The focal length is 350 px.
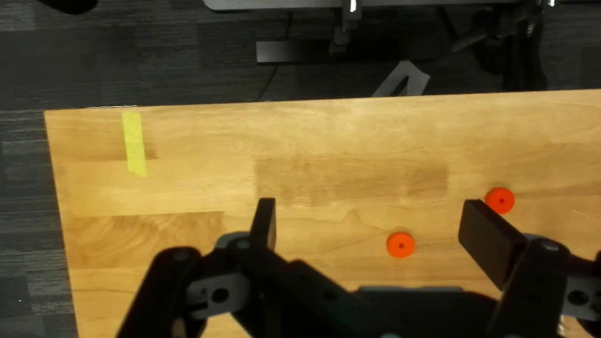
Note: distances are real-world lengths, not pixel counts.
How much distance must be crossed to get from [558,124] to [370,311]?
1.741 ft

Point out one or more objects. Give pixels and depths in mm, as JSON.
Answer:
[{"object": "near-identical disc", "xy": [400, 244], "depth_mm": 495}, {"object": "table", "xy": [196, 188], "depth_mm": 495}]

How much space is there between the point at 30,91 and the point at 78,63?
21.0 centimetres

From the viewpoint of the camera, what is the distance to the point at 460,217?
49.1 centimetres

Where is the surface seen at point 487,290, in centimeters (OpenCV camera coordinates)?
(27.4, 17.9, 50.7)

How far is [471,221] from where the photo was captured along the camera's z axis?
15.0 centimetres

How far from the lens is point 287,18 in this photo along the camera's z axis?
123.1 centimetres

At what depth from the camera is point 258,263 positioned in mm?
104

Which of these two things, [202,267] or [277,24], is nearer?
[202,267]

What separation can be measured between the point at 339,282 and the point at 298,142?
21.2 centimetres

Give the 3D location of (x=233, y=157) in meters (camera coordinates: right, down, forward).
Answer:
(-0.094, -0.016, 0.488)

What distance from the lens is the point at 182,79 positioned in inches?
49.69

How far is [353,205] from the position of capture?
19.29 inches

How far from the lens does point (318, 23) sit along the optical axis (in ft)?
4.035

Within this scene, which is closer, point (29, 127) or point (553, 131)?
point (553, 131)

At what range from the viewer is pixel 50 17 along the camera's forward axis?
1240 millimetres

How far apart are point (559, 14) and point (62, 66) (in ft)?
5.841

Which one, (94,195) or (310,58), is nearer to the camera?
(94,195)
